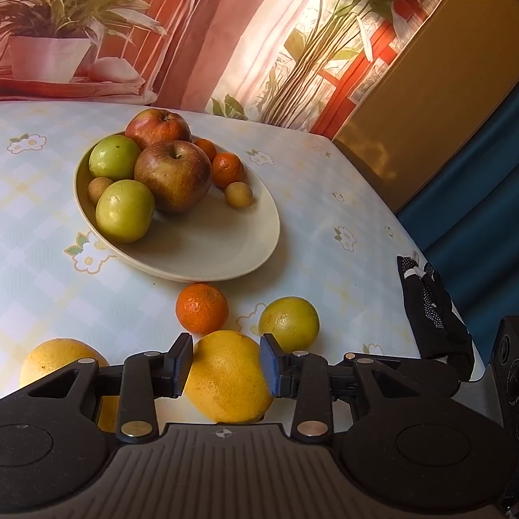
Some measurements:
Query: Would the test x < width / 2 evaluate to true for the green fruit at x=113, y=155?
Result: Yes.
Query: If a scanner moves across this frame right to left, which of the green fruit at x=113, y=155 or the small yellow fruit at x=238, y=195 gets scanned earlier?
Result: The small yellow fruit.
